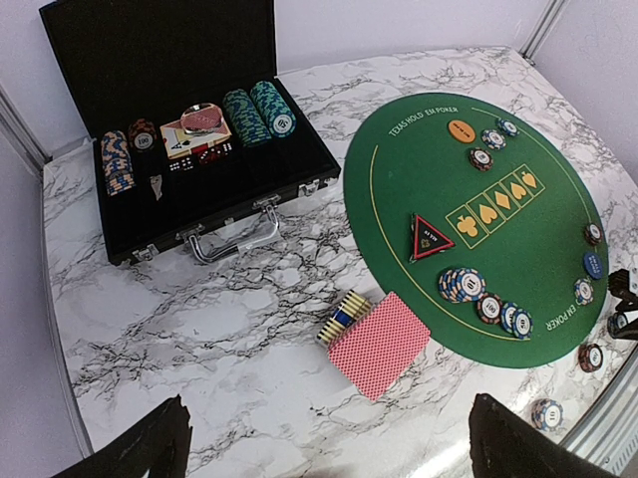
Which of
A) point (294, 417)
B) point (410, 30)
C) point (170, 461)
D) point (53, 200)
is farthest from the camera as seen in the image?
point (410, 30)

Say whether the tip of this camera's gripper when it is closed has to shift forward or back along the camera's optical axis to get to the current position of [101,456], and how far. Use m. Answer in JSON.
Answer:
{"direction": "back", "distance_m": 0.037}

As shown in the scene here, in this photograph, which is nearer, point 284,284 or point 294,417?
point 294,417

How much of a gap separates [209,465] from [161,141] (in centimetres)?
40.9

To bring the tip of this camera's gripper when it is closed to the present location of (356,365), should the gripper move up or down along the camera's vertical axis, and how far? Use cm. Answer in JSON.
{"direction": "down", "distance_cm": 6.1}

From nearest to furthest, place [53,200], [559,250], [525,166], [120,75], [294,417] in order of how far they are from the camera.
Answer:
[294,417] < [120,75] < [53,200] < [559,250] < [525,166]

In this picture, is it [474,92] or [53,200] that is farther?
[474,92]

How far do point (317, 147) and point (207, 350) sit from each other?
282 mm

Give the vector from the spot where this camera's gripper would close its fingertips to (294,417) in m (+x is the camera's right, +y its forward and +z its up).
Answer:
(-0.032, 0.217, -0.121)

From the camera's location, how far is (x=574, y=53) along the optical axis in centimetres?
63.0

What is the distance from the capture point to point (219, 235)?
0.386m

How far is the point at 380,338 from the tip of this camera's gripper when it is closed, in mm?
235

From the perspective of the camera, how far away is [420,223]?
1.344 ft

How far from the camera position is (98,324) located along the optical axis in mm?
321

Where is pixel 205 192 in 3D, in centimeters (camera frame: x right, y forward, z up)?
(-14.5, 39.0, 6.5)

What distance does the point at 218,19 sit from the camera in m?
0.355

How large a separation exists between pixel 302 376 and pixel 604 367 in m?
0.445

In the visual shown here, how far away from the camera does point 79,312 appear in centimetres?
32.3

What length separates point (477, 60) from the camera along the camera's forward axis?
0.647 m

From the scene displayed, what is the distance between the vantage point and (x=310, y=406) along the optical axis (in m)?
0.316

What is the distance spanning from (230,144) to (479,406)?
1.380 feet

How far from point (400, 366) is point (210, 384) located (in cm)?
19.3

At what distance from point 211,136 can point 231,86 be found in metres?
0.095

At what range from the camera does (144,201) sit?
38.3 centimetres

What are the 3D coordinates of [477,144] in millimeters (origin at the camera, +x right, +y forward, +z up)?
(253, 505, 168)

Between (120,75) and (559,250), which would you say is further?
(559,250)

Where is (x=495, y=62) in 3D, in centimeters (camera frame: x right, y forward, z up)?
(41.5, 66.2, 44.6)
